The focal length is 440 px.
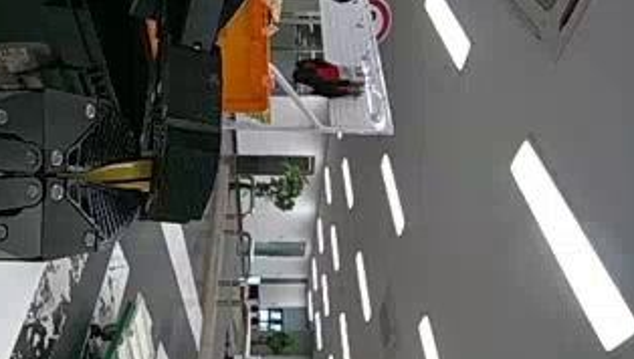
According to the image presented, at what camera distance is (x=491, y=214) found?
347.8 cm

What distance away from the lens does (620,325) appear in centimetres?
213.2

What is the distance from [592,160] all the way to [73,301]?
2882 millimetres

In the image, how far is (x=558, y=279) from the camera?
8.767 ft

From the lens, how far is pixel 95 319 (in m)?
2.620

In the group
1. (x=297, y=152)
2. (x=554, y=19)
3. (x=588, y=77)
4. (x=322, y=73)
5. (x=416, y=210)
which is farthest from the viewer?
(x=297, y=152)

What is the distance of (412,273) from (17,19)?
5233 millimetres

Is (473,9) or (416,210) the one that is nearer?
(473,9)

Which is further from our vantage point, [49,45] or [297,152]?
[297,152]

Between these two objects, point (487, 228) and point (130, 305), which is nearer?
point (130, 305)

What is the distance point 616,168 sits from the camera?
2.236 metres

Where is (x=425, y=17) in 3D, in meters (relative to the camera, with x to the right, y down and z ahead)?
(1.229, -1.871, 5.107)

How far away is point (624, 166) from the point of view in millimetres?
2190

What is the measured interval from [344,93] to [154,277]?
128.17 inches

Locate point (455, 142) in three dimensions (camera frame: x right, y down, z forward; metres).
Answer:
(1.280, -0.351, 4.204)

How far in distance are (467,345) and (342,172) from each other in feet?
18.967

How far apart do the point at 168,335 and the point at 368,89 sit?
4088 mm

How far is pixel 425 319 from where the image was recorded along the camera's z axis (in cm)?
474.4

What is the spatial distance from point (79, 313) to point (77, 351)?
0.214m

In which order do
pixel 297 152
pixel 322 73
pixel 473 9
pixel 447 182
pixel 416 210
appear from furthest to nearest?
pixel 297 152 → pixel 416 210 → pixel 447 182 → pixel 473 9 → pixel 322 73

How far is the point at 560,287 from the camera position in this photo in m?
2.641

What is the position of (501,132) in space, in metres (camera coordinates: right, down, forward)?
(1.367, -0.356, 3.375)

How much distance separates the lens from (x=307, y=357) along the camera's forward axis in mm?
10765
